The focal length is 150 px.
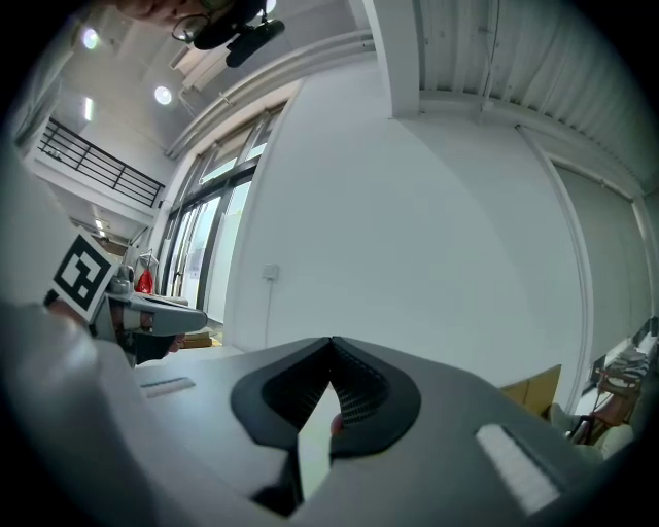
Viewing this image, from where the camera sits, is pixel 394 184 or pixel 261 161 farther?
pixel 261 161

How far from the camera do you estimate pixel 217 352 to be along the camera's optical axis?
68.4 cm

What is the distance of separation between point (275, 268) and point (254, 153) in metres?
2.160

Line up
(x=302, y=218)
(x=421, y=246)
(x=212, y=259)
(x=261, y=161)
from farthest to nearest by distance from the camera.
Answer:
(x=212, y=259) > (x=261, y=161) > (x=302, y=218) > (x=421, y=246)

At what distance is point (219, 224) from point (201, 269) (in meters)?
0.595

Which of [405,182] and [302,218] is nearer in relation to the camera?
[405,182]

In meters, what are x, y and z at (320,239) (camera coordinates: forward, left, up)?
(0.804, 0.055, 0.116)

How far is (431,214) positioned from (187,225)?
3181mm

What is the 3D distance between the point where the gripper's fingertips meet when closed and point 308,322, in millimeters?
682

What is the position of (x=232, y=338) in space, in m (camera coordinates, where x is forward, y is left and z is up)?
(0.859, 0.648, -0.502)

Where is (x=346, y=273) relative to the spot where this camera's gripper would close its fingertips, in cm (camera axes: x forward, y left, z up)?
(61.6, -7.8, -0.2)

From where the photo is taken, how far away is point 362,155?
0.838 metres

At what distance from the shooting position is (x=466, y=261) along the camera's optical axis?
0.552 metres

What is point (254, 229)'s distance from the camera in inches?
39.06

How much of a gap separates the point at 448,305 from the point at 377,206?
1.838ft

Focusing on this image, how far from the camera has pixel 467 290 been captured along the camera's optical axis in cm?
52.7

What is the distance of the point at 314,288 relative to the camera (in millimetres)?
759

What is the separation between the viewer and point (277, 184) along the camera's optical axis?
3.342 feet

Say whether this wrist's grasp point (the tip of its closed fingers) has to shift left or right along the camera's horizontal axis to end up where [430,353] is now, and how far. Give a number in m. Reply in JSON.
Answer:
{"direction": "right", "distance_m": 0.418}

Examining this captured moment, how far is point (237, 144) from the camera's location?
91.73 inches

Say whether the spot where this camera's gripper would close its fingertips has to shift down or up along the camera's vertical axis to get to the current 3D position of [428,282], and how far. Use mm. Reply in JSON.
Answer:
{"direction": "down", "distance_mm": 36}

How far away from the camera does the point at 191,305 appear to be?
5.318ft

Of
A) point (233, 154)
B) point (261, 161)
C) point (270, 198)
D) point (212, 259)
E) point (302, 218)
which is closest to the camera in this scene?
point (302, 218)

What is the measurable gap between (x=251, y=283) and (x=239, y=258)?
21.4cm

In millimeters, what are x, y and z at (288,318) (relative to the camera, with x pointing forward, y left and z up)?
(772, 222, -299)

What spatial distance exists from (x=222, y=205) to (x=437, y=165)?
2264 mm

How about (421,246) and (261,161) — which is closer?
(421,246)
